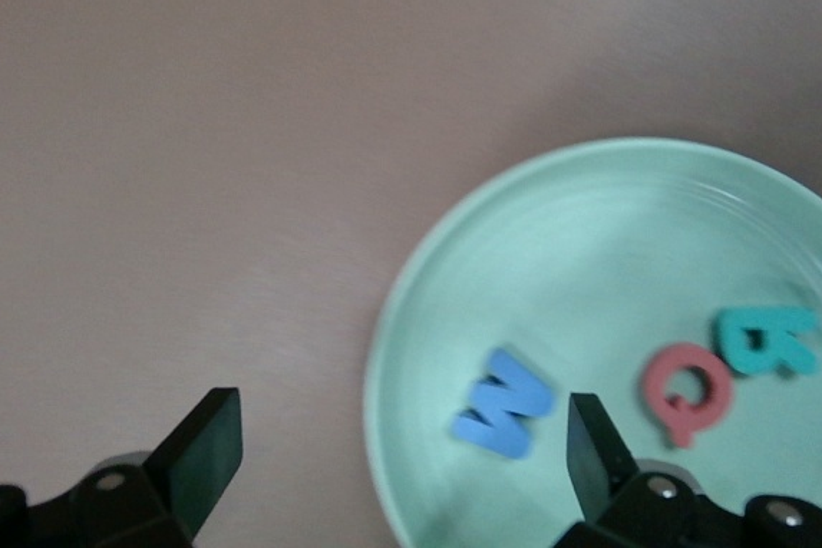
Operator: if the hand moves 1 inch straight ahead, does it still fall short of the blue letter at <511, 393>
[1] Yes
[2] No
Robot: 1
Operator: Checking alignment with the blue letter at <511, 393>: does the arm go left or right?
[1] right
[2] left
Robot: 1
